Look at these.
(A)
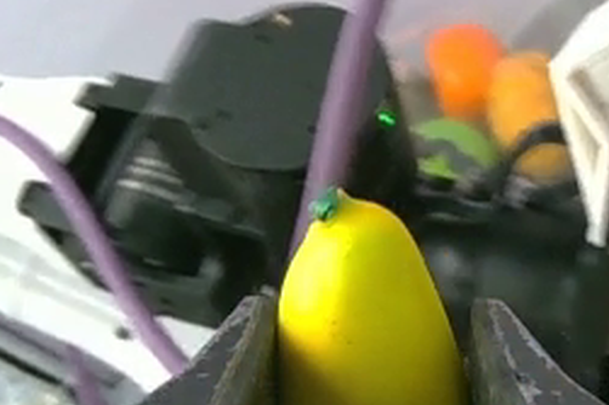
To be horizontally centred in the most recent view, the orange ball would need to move left.
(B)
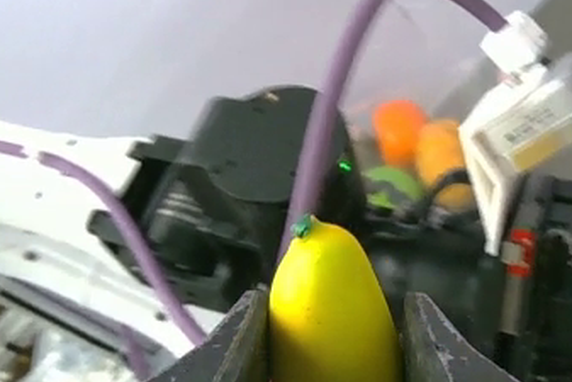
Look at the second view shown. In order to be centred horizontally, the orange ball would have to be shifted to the left.
